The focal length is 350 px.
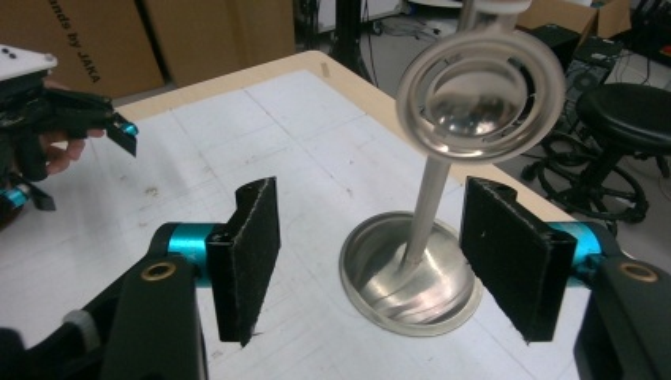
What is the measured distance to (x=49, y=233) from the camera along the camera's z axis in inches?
15.44

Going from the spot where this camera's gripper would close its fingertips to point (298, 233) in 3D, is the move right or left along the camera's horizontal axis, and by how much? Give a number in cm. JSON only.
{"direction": "left", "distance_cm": 5.0}

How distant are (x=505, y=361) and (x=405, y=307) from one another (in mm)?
92

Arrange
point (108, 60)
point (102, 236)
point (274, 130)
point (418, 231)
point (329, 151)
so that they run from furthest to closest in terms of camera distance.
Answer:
point (108, 60)
point (274, 130)
point (329, 151)
point (102, 236)
point (418, 231)

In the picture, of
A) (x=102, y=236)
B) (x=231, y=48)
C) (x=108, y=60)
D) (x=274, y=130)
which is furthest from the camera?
(x=231, y=48)

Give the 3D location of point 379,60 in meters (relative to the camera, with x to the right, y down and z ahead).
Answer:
(0.267, -0.782, 2.089)

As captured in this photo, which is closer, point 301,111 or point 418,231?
point 418,231

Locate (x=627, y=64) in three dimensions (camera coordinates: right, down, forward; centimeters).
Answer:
(184.7, -79.2, 215.9)

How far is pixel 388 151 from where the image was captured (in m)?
0.490

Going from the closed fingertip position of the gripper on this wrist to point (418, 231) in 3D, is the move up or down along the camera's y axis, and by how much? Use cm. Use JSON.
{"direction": "down", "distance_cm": 3.1}

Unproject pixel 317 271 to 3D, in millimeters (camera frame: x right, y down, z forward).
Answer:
(-18, 85, 355)

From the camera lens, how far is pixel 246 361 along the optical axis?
0.964 feet

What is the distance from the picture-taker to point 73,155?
374 millimetres

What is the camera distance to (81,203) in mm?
424

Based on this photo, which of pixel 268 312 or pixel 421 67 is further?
pixel 268 312

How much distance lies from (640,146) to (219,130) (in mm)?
1013

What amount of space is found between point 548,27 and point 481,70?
1748 mm

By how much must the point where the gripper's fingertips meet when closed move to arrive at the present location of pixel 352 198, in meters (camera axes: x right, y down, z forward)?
(0.012, 0.005, 0.315)

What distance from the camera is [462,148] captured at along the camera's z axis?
0.215m

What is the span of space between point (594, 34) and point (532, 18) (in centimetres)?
36.1

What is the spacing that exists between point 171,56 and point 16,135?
5.144 feet

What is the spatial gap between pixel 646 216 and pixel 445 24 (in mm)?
1809

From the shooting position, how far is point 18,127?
31.5 centimetres

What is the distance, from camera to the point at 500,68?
0.619 feet

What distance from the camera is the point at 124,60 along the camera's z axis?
165.6 cm

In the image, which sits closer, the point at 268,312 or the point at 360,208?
the point at 268,312

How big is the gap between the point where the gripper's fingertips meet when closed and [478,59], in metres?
0.131
